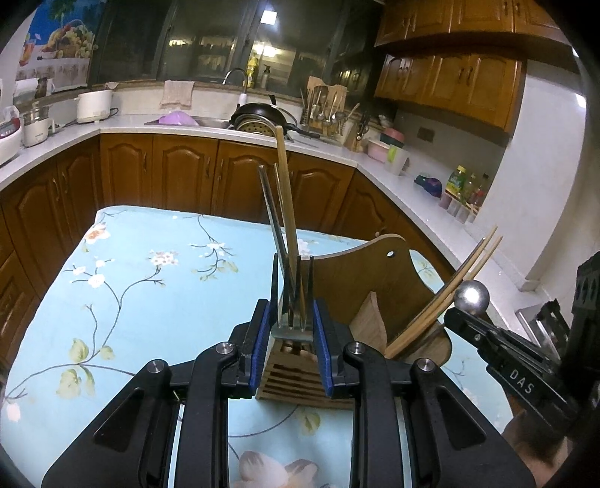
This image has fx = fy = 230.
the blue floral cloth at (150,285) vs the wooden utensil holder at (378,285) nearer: wooden utensil holder
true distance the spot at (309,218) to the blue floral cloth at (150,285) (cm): 109
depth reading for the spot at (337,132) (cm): 136
